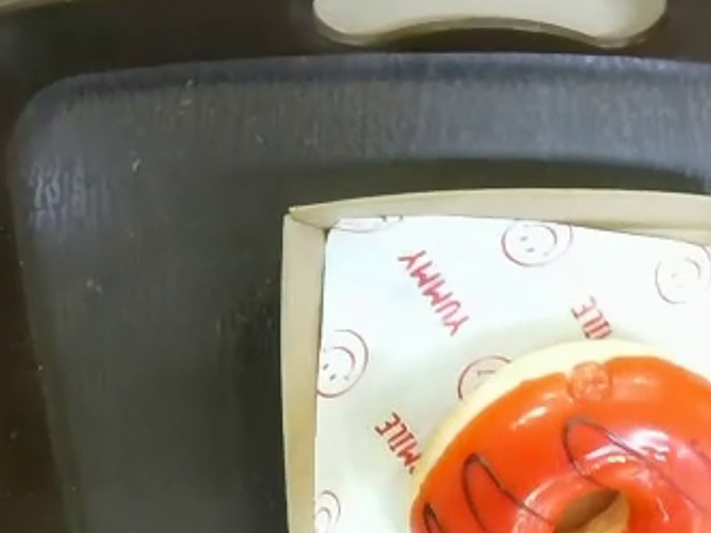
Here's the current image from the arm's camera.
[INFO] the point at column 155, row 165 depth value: 0.194 m.
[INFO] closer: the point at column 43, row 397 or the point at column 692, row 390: The point at column 692, row 390.
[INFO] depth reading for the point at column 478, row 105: 0.194 m.
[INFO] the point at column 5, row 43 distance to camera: 0.171 m.
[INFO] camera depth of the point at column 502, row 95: 0.193 m.
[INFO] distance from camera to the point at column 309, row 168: 0.196 m.
